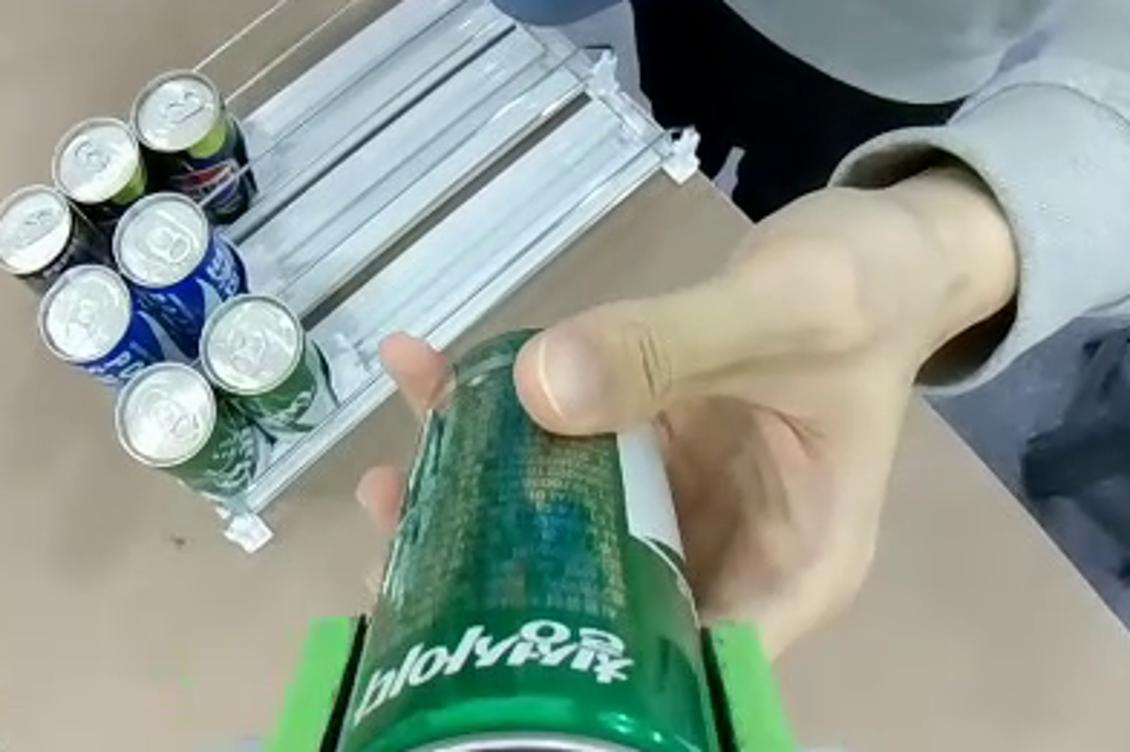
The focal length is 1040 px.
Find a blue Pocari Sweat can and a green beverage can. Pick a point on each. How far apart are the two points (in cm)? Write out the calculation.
Blue Pocari Sweat can: at (180, 263), depth ≈ 50.6 cm
Green beverage can: at (263, 361), depth ≈ 49.6 cm
Offset in the image plane ≈ 6.9 cm
Depth offset = 50.6 - 49.6 = 1.0 cm
Straight-line distance = √(offset in the image plane² + depth offset²) = √(6.9² + 1.0²) = 7.0 cm
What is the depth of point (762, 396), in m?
0.22
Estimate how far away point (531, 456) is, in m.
0.16
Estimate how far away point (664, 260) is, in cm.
65.6
